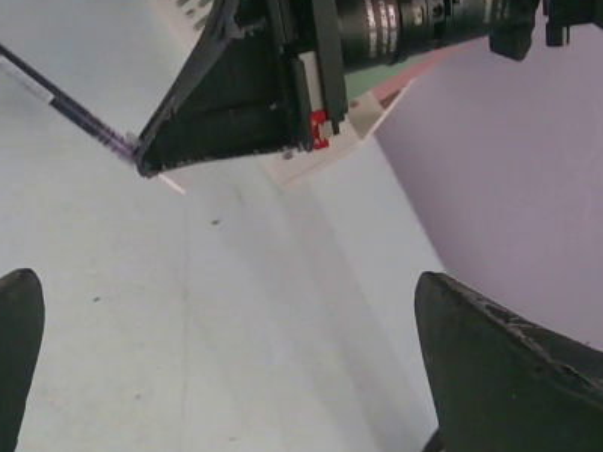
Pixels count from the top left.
I'd like the distance from the camera to pixel (x=339, y=175). [centimetres] No need to be exact. Answer: About 69 cm
How far back from the lens is pixel (x=6, y=110) in centimetres? No need to be exact. Answer: About 37 cm
When you look at this photo, can you tell me which of the two, pixel (x=235, y=172) or pixel (x=481, y=94), is positioned farther away from the camera that took it? Answer: Pixel (x=481, y=94)
distance from camera to pixel (x=52, y=61) in centimetres? No need to be exact. Answer: About 42 cm
